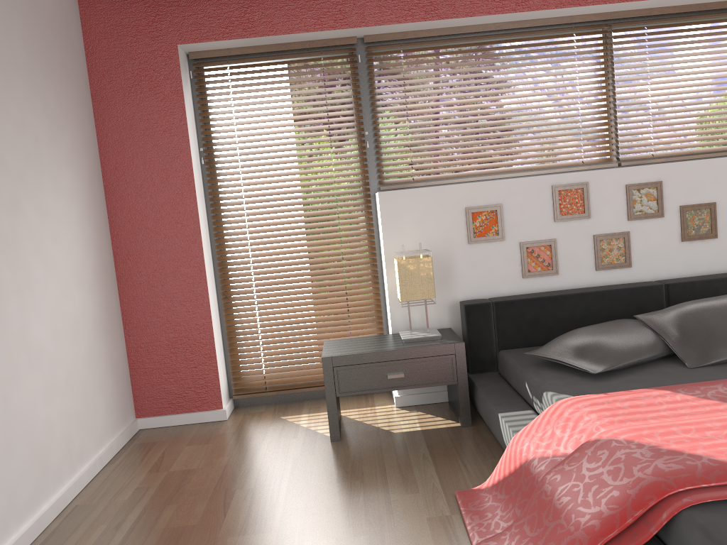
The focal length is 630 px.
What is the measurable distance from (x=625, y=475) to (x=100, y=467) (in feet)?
7.86

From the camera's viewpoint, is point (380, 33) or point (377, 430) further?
point (380, 33)

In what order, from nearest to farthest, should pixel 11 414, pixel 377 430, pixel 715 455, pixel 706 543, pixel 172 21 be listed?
pixel 706 543, pixel 715 455, pixel 11 414, pixel 377 430, pixel 172 21

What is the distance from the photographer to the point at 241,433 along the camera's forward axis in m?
3.35

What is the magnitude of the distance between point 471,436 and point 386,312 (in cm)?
105

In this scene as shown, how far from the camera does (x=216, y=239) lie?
3.71 m

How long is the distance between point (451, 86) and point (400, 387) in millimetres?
1813

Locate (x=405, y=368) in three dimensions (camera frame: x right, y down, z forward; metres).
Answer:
(0.20, 0.47, 3.07)

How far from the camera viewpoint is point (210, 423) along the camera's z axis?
141 inches

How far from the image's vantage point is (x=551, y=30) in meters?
3.65

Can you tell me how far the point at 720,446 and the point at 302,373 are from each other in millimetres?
2459

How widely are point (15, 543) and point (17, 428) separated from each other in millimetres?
403

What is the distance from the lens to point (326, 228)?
12.2 ft

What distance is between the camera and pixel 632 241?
349cm

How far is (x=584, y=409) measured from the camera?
2211mm

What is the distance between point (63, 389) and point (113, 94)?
5.35ft

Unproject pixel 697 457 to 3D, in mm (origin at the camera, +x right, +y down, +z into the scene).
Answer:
(891, 493, 1679)

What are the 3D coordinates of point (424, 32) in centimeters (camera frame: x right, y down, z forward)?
(35, -137, 360)

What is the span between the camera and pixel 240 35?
3.42m

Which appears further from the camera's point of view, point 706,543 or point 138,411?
point 138,411

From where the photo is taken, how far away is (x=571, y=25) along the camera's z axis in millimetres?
3675

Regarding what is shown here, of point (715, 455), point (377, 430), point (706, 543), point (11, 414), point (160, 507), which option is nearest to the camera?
point (706, 543)
